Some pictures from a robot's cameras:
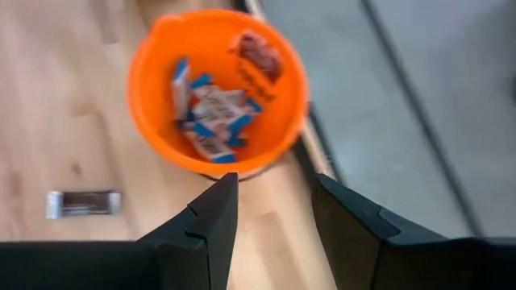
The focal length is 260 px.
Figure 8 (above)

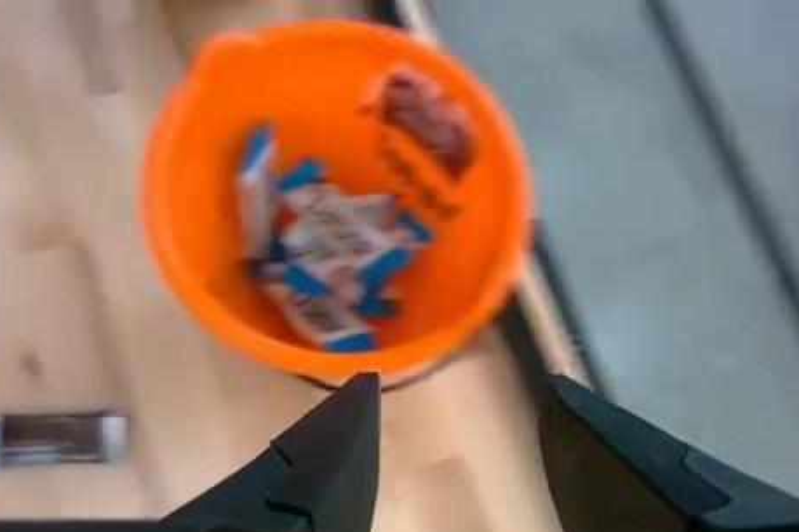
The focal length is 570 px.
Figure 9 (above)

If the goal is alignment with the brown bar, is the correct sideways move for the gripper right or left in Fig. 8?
left
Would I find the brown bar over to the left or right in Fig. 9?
left
